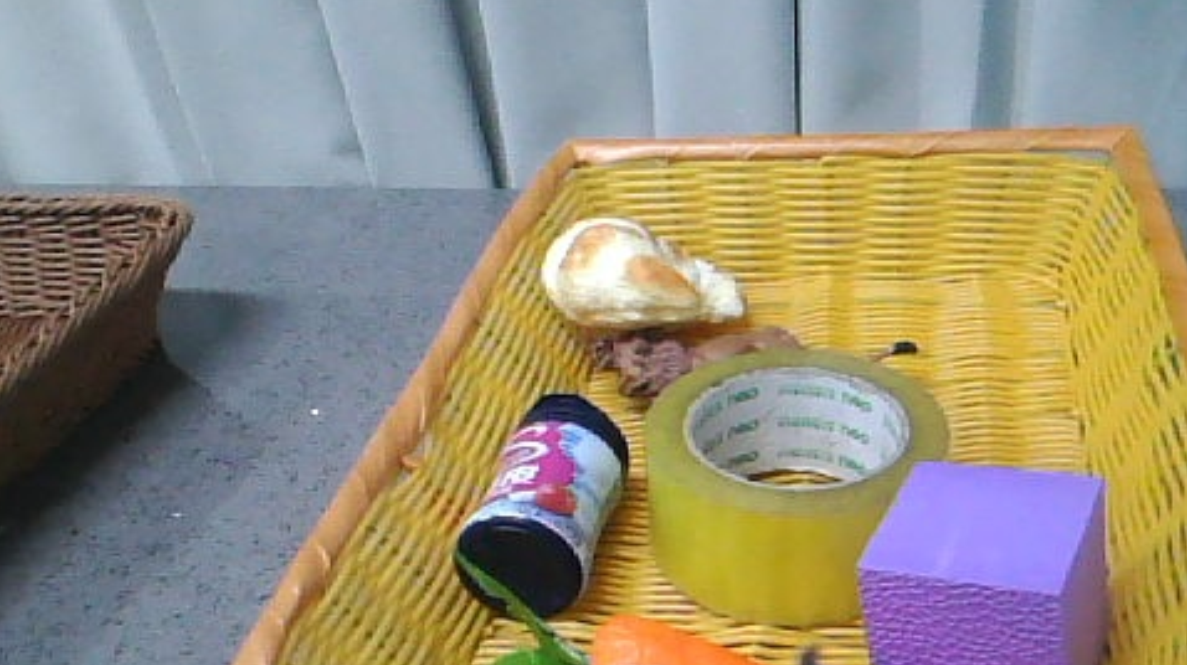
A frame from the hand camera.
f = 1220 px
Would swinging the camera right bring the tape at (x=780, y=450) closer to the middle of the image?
yes
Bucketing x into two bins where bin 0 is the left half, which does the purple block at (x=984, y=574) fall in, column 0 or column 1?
column 1
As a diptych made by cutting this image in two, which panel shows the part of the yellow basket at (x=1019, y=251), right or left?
right
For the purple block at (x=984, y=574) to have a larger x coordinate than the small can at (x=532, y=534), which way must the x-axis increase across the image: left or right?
right
